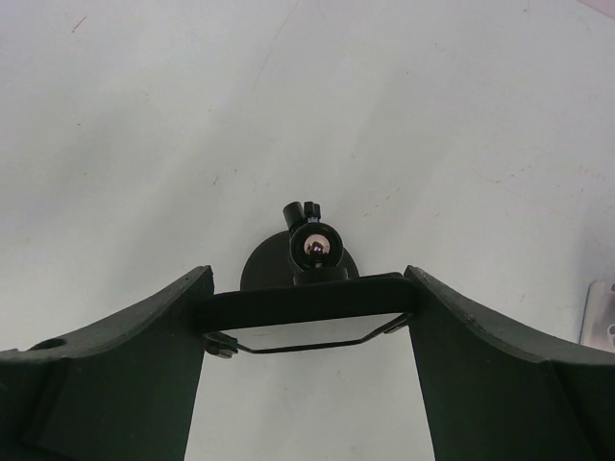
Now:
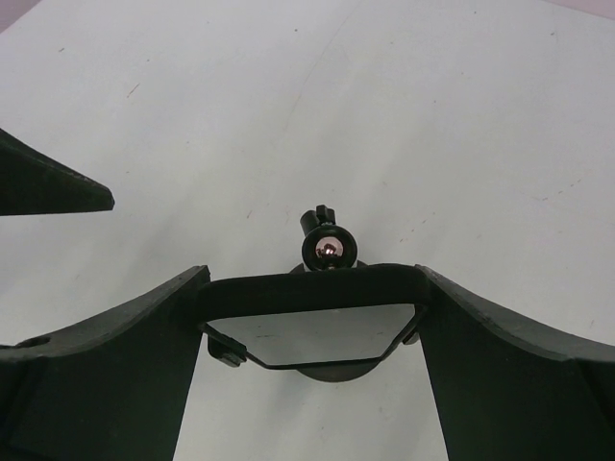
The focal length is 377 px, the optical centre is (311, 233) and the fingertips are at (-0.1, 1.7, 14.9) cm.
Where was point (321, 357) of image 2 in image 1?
[304, 343]
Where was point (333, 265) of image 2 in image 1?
[321, 262]
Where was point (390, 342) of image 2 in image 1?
[371, 331]
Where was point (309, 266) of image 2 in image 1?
[297, 261]
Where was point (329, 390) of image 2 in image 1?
[292, 356]
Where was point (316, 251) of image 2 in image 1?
[304, 247]
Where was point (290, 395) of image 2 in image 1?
[255, 359]
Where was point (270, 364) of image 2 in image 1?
[255, 349]
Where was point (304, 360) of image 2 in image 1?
[286, 345]
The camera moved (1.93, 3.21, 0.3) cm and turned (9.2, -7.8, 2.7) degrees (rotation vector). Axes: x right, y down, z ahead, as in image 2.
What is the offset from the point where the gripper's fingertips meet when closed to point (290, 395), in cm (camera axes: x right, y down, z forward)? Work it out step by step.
In image 1: (255, 359)
Lens distortion: small
Without the rotation = (255, 359) rotated by (-9.2, 7.8, -2.7) degrees = (313, 431)
Disparity in y = 431 - 395 = 36 px
Pixels from centre = 431 - 233 = 198 px
Depth = (focal length * move down - pixels from centre * move ahead) / disparity = (377 * 3.21 - 198 * 0.3) / 36 = (1210.17 - 59.4) / 36 = 1150.77 / 36 = 32.0 cm
Right of the camera = (x - centre x) * depth / focal length = (290 - 311) * 32.0 / 377 = -1.8 cm
Down from the camera = (y - centre y) * depth / focal length = (395 - 233) * 32.0 / 377 = 13.8 cm
From the fingertips = (right, down, depth) - fingertips = (-1.8, 13.8, 32.0) - (-0.1, 1.7, 14.9) = (-1.7, 12.1, 17.1) cm
Between the fingers? no
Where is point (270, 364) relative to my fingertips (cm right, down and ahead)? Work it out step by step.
In image 1: (255, 349)
Lens distortion: small
Without the rotation = (255, 349) rotated by (-9.2, 7.8, -2.7) degrees = (312, 419)
Disparity in y = 419 - 364 = 55 px
Pixels from centre = 419 - 233 = 186 px
Depth = (focal length * move down - pixels from centre * move ahead) / disparity = (377 * 3.21 - 186 * 0.3) / 55 = (1210.17 - 55.8) / 55 = 1154.37 / 55 = 21.0 cm
Right of the camera = (x - centre x) * depth / focal length = (270 - 311) * 21.0 / 377 = -2.3 cm
Down from the camera = (y - centre y) * depth / focal length = (364 - 233) * 21.0 / 377 = 7.3 cm
From the fingertips = (right, down, depth) - fingertips = (-2.3, 7.3, 21.0) - (-0.1, 1.7, 14.9) = (-2.2, 5.6, 6.1) cm
Between the fingers? no
